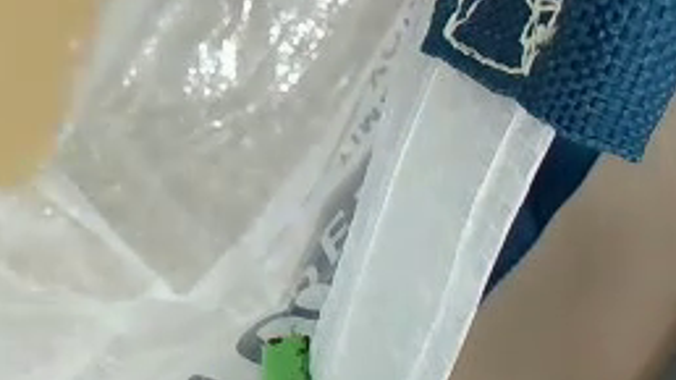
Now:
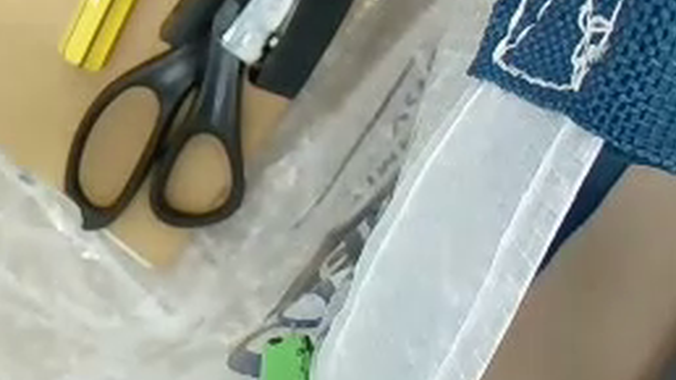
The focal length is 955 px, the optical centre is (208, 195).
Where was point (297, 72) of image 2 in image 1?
moved
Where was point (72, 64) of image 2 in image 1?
moved
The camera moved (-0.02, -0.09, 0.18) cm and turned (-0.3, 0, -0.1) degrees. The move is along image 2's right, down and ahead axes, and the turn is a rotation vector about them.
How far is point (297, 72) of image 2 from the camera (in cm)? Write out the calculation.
Same point in image 1: it moved, so can't triangulate
Estimated depth ≈ 25.4 cm
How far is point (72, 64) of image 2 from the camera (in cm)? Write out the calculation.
Same point in image 1: it moved, so can't triangulate
Estimated depth ≈ 28.0 cm
